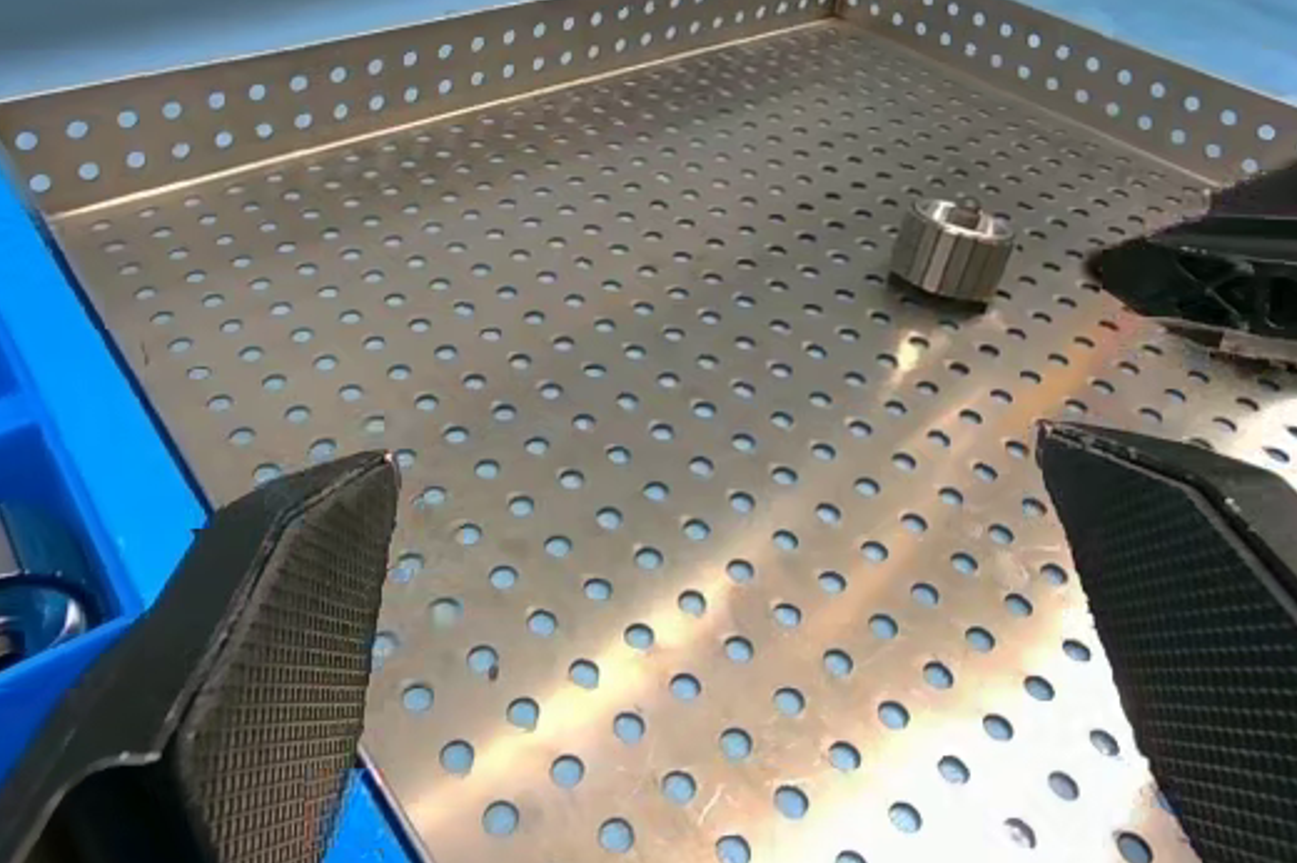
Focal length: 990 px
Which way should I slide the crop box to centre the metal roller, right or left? right
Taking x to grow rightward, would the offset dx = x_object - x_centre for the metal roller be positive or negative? positive
